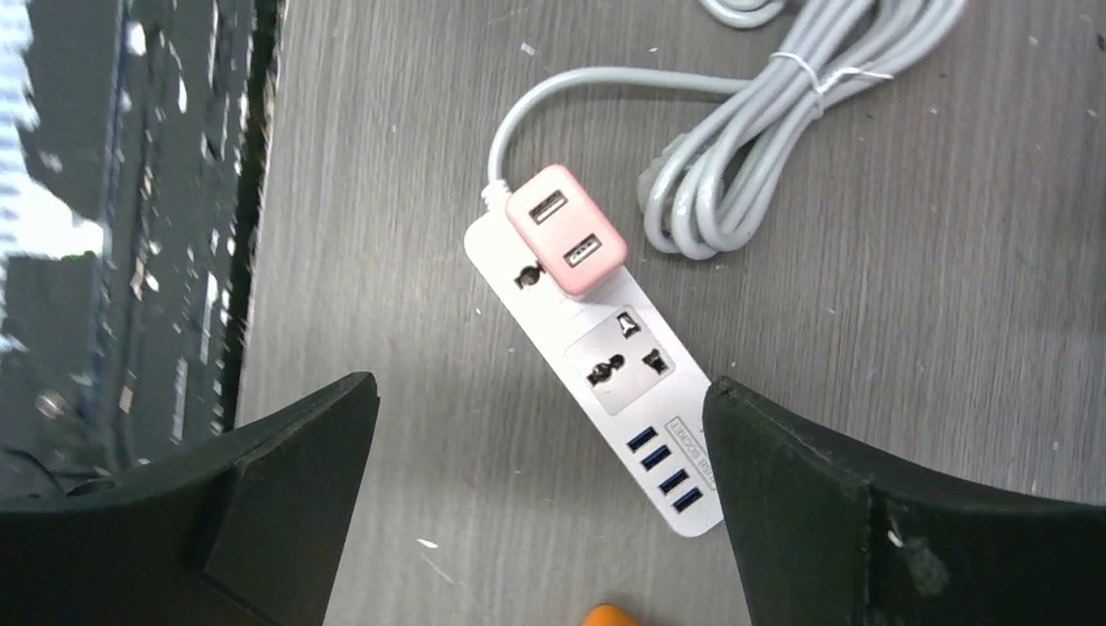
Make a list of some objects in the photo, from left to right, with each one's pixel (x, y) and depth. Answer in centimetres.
pink USB charger: [571, 239], 18.2 cm
white power strip: [620, 359], 23.1 cm
coiled gray cable: [714, 187], 20.6 cm

